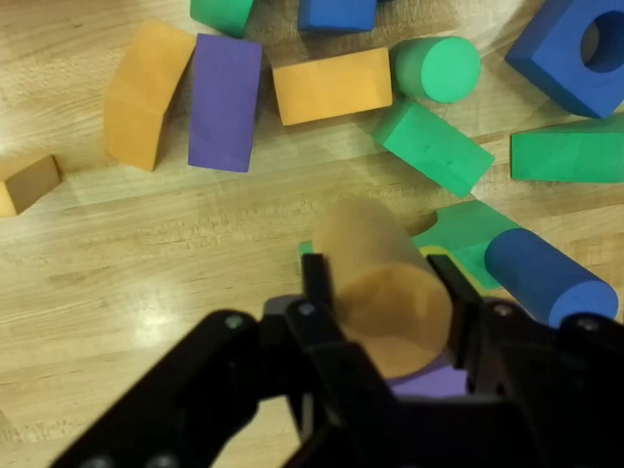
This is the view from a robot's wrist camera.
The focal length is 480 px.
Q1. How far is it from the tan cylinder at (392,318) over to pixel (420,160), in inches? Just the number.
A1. 8.3

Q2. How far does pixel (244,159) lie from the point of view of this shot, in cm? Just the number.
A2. 28.2

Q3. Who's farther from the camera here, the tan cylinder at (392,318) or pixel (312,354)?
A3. tan cylinder at (392,318)

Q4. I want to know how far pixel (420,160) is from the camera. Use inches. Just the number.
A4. 13.2

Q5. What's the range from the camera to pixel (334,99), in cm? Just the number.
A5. 31.1

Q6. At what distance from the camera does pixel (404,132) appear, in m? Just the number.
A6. 0.326

